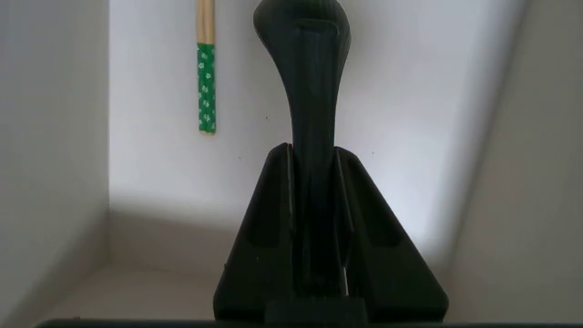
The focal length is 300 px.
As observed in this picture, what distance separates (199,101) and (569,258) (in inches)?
10.83

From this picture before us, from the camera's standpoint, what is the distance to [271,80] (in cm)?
25.1

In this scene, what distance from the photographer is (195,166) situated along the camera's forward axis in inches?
10.83

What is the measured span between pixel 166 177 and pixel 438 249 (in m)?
0.27

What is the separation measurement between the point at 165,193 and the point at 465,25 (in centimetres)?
29.5

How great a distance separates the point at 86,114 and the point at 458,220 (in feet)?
1.09

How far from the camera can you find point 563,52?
0.19 meters

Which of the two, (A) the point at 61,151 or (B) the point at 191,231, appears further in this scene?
(B) the point at 191,231

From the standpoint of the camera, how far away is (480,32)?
0.761ft

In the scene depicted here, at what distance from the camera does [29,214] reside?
0.20m

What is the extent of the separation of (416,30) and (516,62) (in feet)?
0.26

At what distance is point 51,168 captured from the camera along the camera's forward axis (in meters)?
0.22

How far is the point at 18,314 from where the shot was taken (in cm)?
20.9

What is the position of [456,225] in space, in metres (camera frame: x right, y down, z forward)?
(0.153, 0.057, 0.270)

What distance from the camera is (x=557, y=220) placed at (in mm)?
179

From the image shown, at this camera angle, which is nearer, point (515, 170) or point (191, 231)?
point (515, 170)

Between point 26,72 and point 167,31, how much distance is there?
4.01 inches

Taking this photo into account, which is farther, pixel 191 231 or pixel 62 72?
pixel 191 231

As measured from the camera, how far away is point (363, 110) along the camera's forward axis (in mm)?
255

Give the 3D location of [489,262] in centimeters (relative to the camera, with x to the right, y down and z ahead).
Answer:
(15.5, 7.7, 22.8)

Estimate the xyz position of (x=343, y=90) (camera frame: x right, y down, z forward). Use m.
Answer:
(0.047, -0.062, 0.252)
